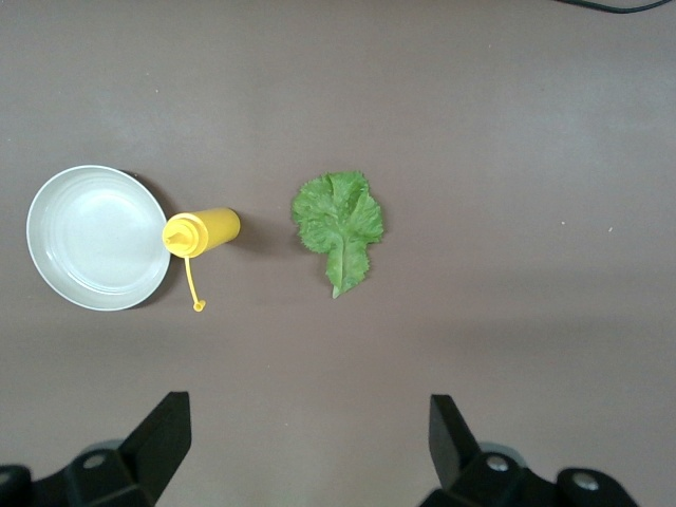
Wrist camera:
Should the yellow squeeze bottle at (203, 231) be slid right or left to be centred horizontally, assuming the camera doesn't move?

Right

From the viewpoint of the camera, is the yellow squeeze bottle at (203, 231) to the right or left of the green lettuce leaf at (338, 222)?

Left

